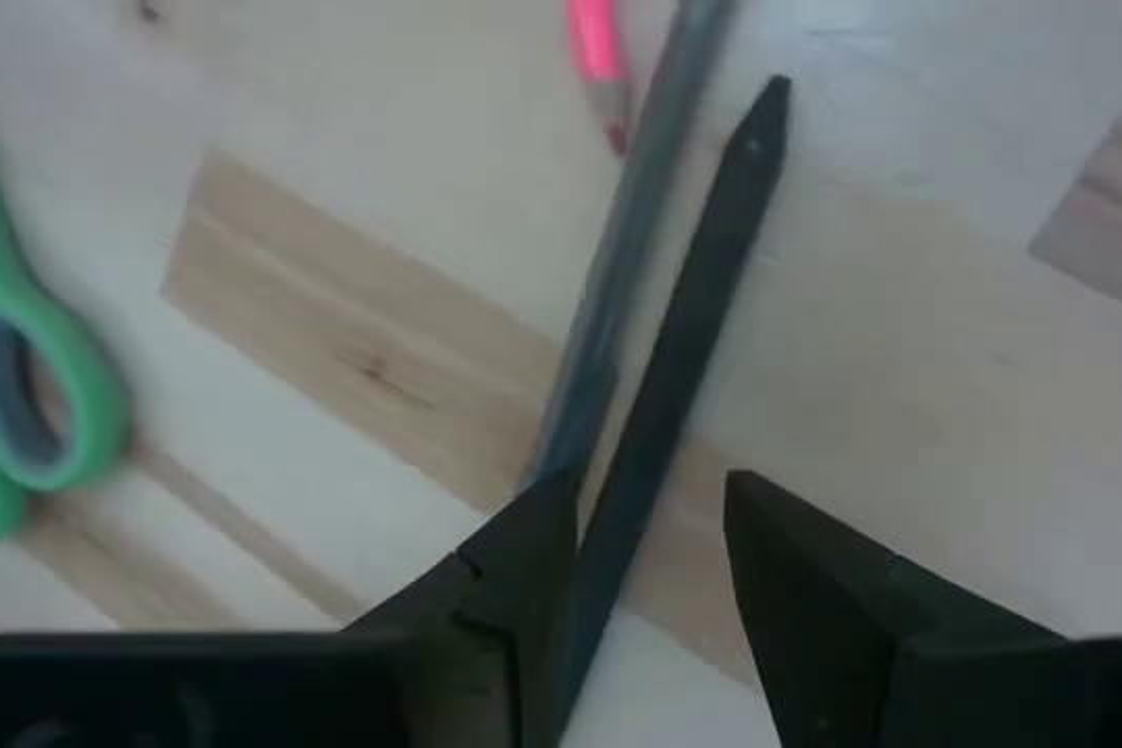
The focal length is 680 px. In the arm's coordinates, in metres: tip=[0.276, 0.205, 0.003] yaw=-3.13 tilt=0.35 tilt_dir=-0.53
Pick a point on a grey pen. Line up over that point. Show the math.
Grey pen: pixel (589, 370)
Going straight down, the gripper lands at: (673, 468)
Offset right in the image ≈ -0.017 m
Offset up in the image ≈ 0.017 m
Image right, in the arm's axes = (cos(yaw), sin(yaw)) = (cos(-3.13), sin(-3.13)) = (-1.000, -0.012)
Image up, in the arm's axes = (-sin(yaw), cos(yaw)) = (0.012, -1.000)
Move = offset right × image right + offset up × image up = -0.017 × (-1.000, -0.012) + 0.017 × (0.012, -1.000) = (0.017, -0.017) m
Goal = tip + move = (0.276, 0.205) + (0.017, -0.017) = (0.293, 0.188) m
Distance to move = √(0.017² + (-0.017)²) = 0.024 m
Already lined up (within 0.02 m)? 0.024 ≥ 0.02, so no
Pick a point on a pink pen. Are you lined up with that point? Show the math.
Pink pen: pixel (597, 48)
Going straight down, the gripper lands at: (673, 468)
Offset right in the image ≈ -0.016 m
Offset up in the image ≈ 0.074 m
Image right, in the arm's axes = (cos(yaw), sin(yaw)) = (cos(-3.13), sin(-3.13)) = (-1.000, -0.012)
Image up, in the arm's axes = (-sin(yaw), cos(yaw)) = (0.012, -1.000)
Move = offset right × image right + offset up × image up = -0.016 × (-1.000, -0.012) + 0.074 × (0.012, -1.000) = (0.017, -0.074) m
Goal = tip + move = (0.276, 0.205) + (0.017, -0.074) = (0.293, 0.131) m
Distance to move = √(0.017² + (-0.074)²) = 0.076 m
Lined up (within 0.02 m)? 0.076 ≥ 0.02, so no
